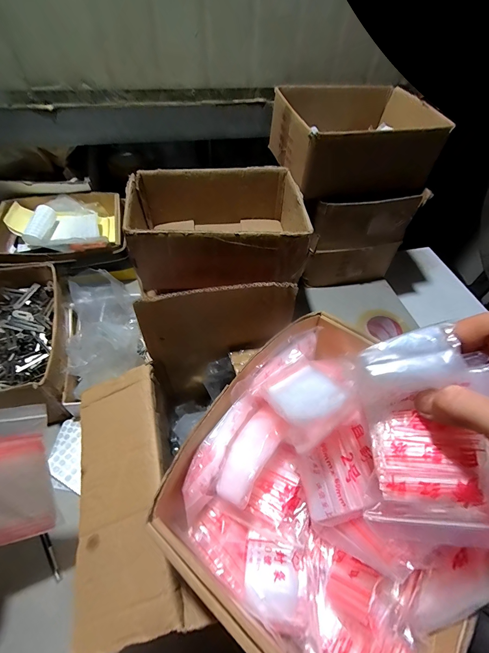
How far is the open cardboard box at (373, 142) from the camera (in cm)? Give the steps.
Edge pixels: (269, 138), (446, 141)
Physical size ≈ 38.7 cm
Apparent size = sqrt((446 - 269)^2 + (141 - 138)^2) = 177 px
Focal length ≈ 300 px
Depth = focal length * physical size / apparent size = 300 * 38.7 / 177 = 65.6 cm
